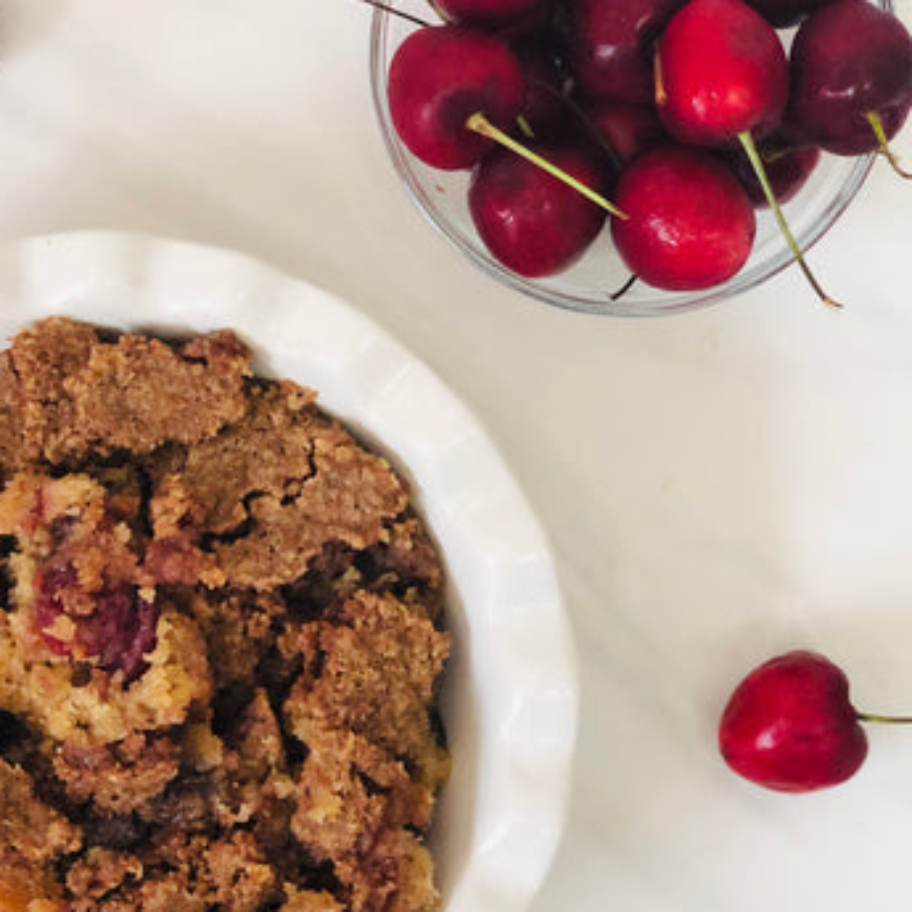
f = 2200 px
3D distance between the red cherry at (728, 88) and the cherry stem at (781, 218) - 2.3 cm.
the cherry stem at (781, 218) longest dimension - 3.4 cm.
